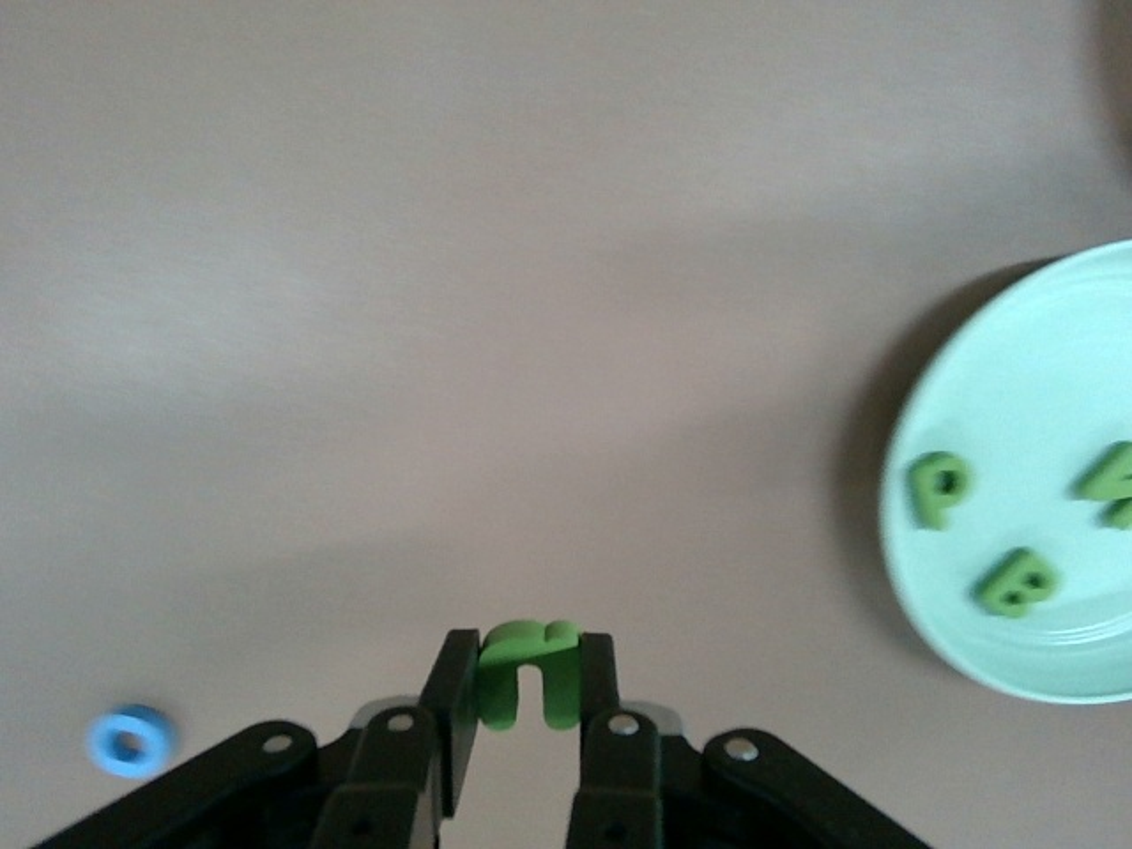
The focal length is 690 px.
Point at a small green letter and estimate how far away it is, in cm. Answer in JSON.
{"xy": [938, 476], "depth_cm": 29.6}
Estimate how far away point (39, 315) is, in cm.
27.5
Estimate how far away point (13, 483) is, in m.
0.289
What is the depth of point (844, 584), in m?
0.314
